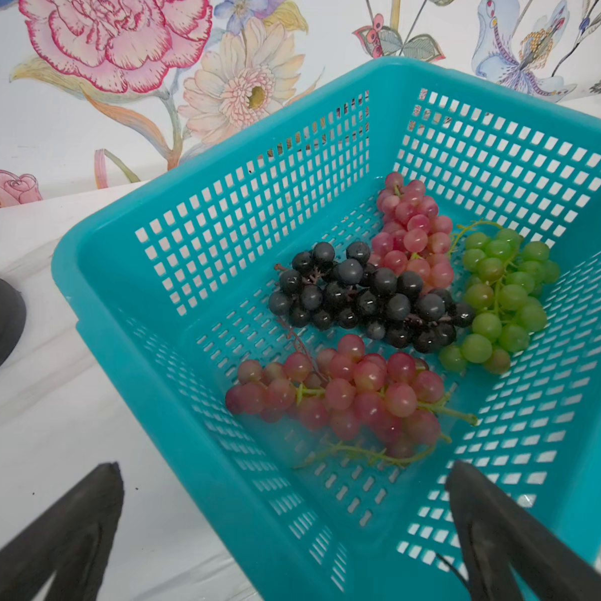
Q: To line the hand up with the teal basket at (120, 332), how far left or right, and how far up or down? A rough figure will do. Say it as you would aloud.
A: seventy-seven millimetres to the left, two millimetres up
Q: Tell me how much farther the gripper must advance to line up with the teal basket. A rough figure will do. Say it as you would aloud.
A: seventy millimetres
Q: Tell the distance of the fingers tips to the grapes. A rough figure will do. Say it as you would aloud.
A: one hundred seventy millimetres
